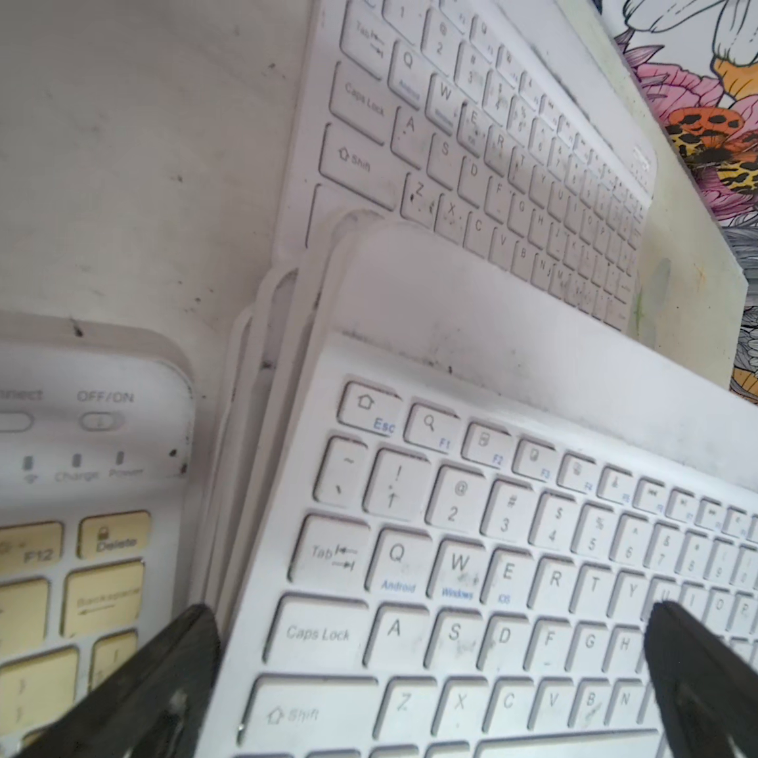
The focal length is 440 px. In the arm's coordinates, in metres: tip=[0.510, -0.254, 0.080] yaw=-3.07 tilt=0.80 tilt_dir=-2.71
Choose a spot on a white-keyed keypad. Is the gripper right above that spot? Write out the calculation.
White-keyed keypad: at (536, 579)
Going straight down, the gripper lands at: (389, 591)
Offset right in the image ≈ 0.044 m
Offset up in the image ≈ -0.011 m (measured in the arm's xy plane; from this camera angle, the point appears above the landing spot)
Image right, in the arm's axes = (cos(yaw), sin(yaw)) = (cos(-3.07), sin(-3.07)) = (-0.997, -0.072)
Image up, in the arm's axes = (-sin(yaw), cos(yaw)) = (0.072, -0.997)
Move = offset right × image right + offset up × image up = 0.044 × (-0.997, -0.072) + (-0.011) × (0.072, -0.997) = (-0.045, 0.008) m
New position = tip + move = (0.510, -0.254) + (-0.045, 0.008) = (0.465, -0.246) m
Distance to move = √((-0.045)² + 0.008²) = 0.046 m
Lined up (within 0.02 m)? 0.046 ≥ 0.02, so no
